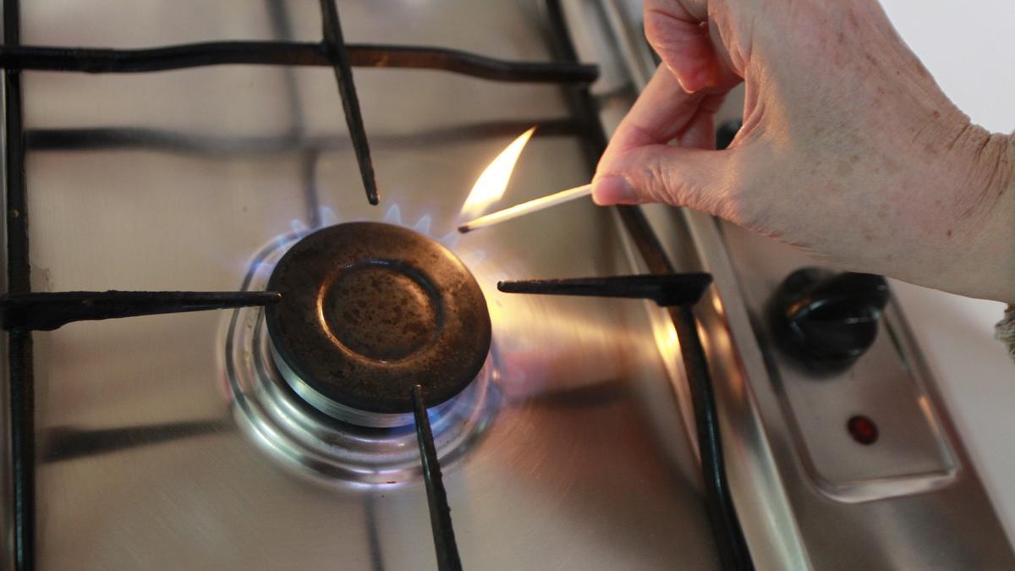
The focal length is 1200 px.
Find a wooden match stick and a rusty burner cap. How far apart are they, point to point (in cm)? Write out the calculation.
Wooden match stick: pixel (527, 207), depth ≈ 40.1 cm
Rusty burner cap: pixel (375, 320), depth ≈ 36.5 cm
Offset in the image plane ≈ 5.9 cm
Depth offset = 40.1 − 36.5 = 3.6 cm
Straight-line distance = √(offset in the image plane² + depth offset²) = √(5.9² + 3.6²) = 6.9 cm
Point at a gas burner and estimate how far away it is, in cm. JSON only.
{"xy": [346, 424], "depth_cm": 36.3}
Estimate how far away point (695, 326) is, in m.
0.405
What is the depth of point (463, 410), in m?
0.379
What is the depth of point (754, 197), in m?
0.371
